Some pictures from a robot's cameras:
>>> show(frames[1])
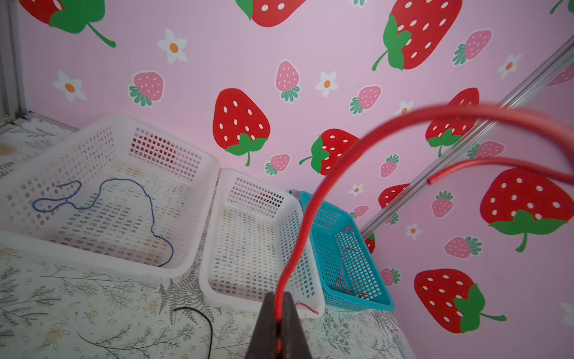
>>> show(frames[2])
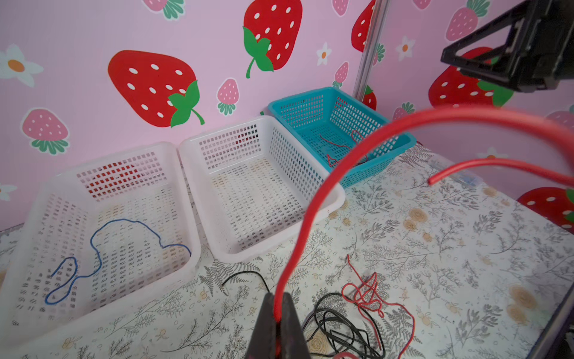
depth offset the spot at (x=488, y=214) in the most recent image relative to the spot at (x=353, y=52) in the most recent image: -248 mm
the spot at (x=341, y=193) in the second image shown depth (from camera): 384 mm
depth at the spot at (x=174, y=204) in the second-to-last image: 507 mm
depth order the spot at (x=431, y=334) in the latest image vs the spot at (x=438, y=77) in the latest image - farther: the spot at (x=438, y=77) in the latest image
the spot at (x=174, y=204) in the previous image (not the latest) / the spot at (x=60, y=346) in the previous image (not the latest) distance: 290 mm
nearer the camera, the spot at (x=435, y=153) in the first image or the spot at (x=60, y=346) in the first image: the spot at (x=60, y=346) in the first image
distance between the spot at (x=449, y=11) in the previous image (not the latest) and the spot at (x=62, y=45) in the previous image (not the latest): 897 mm
